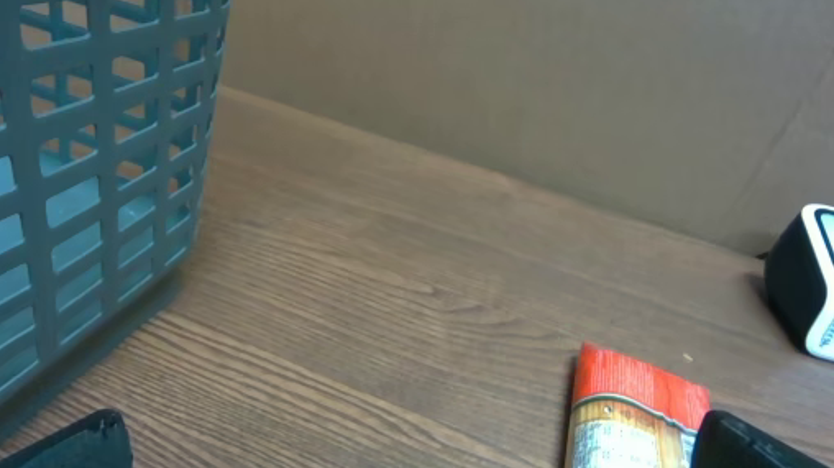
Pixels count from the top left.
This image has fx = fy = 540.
gripper translation to the grey plastic basket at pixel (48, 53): Left by 0.113 metres; up by 0.055 metres; forward by 0.110 metres.
